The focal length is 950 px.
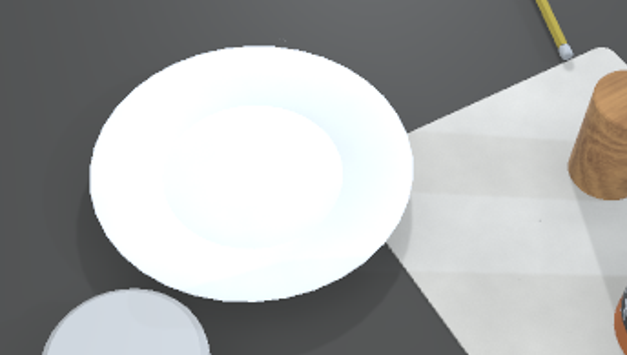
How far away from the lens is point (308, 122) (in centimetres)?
60.1

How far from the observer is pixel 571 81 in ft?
2.057

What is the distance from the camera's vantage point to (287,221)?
555 millimetres

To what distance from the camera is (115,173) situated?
56.6 cm

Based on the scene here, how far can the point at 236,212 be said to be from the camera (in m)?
0.559

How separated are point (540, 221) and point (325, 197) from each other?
0.128m

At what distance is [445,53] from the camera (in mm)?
645

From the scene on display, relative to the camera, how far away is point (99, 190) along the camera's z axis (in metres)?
0.556

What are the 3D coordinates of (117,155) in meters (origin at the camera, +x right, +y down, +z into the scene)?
(-0.118, -0.013, 0.574)

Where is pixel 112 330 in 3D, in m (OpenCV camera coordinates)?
(-0.103, 0.078, 0.478)

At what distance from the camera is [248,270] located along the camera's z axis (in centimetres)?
52.6

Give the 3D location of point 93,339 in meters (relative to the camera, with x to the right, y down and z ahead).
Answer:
(-0.111, 0.082, 0.475)

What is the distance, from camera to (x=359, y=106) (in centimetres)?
59.8
